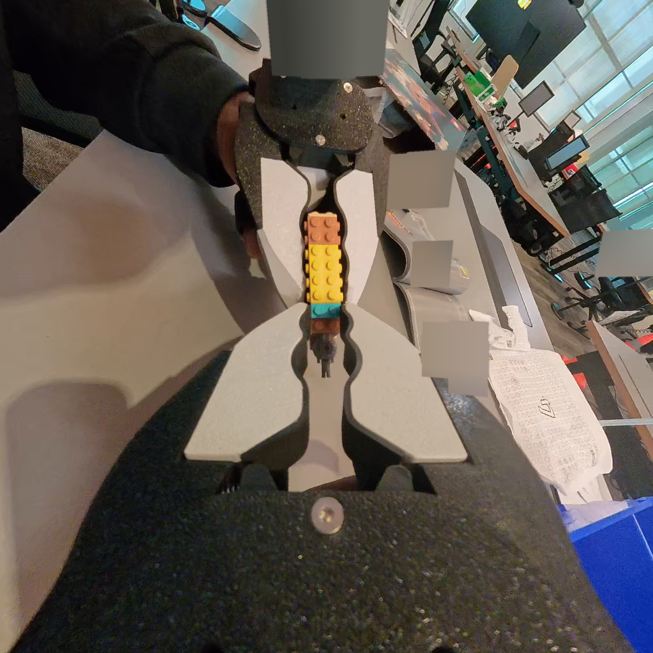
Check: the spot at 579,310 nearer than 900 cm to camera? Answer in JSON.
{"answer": true}
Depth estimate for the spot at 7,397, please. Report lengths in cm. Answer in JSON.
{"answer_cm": 13.4}
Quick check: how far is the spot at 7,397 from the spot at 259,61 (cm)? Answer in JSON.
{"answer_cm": 51.0}
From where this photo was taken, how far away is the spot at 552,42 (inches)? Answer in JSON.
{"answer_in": 154.2}
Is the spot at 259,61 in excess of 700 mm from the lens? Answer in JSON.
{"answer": false}
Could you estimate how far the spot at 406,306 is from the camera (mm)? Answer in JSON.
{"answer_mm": 347}
